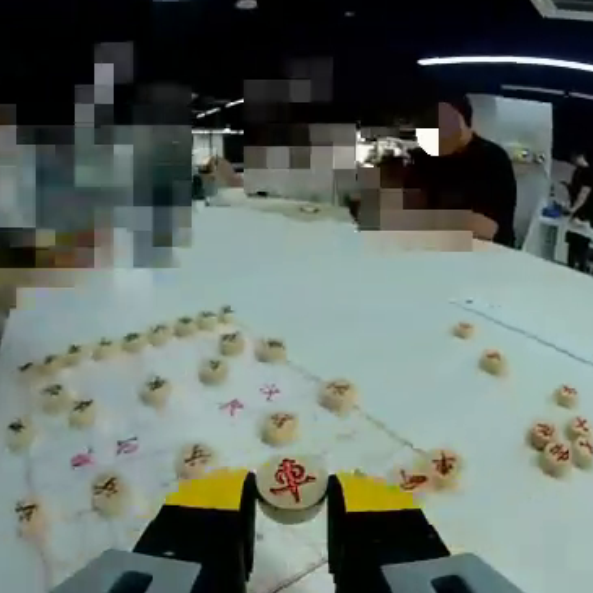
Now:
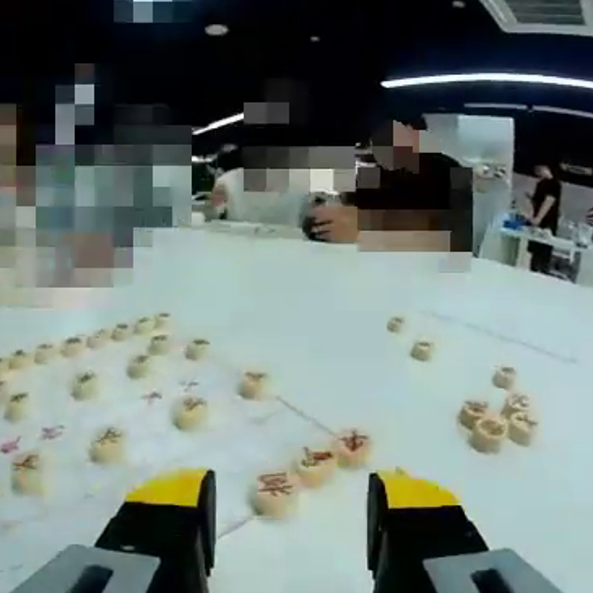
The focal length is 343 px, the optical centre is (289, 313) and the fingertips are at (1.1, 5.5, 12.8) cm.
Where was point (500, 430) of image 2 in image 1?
[567, 455]
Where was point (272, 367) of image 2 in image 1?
[354, 375]
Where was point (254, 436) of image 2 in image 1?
[344, 454]
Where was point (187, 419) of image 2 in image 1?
[277, 436]
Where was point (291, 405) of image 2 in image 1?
[374, 418]
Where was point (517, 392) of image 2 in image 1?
[579, 414]
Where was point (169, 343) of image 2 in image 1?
[240, 343]
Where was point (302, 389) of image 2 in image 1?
[385, 397]
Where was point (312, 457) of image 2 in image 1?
[409, 481]
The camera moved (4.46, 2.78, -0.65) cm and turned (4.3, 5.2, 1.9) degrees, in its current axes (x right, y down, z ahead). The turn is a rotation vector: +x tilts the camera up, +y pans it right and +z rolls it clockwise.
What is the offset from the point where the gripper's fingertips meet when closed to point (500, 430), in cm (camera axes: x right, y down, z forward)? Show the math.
Same point in image 1: (567, 455)
Lens distortion: too large to triangulate
Estimated depth ≈ 19.3 cm
Right of the camera ≈ 14.5 cm
Down from the camera ≈ 8.1 cm
Offset = (right, down, depth) - fingertips = (14.5, 8.1, 19.3) - (1.1, 5.5, 12.8) = (13.4, 2.6, 6.5) cm
Is that point where the fingertips would close? no
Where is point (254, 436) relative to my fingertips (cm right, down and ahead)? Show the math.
Same point in image 1: (344, 454)
Lens distortion: too large to triangulate
Estimated depth ≈ 21.4 cm
Right of the camera ≈ -2.3 cm
Down from the camera ≈ 8.1 cm
Offset = (right, down, depth) - fingertips = (-2.3, 8.1, 21.4) - (1.1, 5.5, 12.8) = (-3.4, 2.6, 8.6) cm
Is that point where the fingertips would close? no
